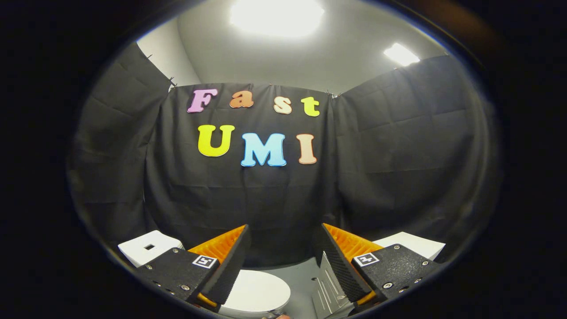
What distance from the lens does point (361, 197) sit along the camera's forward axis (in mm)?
888

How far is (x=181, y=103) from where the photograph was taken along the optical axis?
3.411 feet

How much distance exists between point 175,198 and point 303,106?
4.992ft

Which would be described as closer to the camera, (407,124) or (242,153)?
(407,124)

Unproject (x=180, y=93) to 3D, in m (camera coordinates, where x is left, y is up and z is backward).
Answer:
(1.146, 0.885, -1.050)

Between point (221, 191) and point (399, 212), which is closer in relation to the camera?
point (399, 212)

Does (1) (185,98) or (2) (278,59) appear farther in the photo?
(2) (278,59)

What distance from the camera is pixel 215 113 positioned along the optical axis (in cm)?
115.3

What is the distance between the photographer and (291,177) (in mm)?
1145

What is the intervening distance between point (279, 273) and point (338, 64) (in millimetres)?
3440

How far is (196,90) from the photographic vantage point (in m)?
1.135

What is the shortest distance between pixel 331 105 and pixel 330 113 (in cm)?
14.6

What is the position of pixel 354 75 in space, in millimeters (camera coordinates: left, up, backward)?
(-1303, 1998, -2082)

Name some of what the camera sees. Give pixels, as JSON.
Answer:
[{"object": "white toilet lid", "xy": [257, 292]}]

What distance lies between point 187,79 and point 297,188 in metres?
3.024

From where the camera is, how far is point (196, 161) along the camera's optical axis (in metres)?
0.988

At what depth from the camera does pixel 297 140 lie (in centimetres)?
123.7

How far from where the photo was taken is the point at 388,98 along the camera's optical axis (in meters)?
0.794
